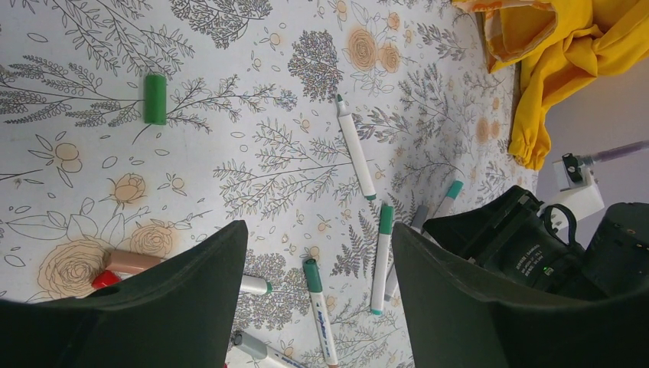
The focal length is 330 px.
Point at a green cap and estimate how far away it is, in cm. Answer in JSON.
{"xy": [314, 284], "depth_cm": 30.5}
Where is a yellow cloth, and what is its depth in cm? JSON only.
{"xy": [575, 40], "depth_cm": 50.6}
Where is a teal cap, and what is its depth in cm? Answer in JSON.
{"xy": [456, 187], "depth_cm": 44.9}
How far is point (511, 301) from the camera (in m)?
0.07
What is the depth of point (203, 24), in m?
0.23
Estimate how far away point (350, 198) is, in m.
0.33
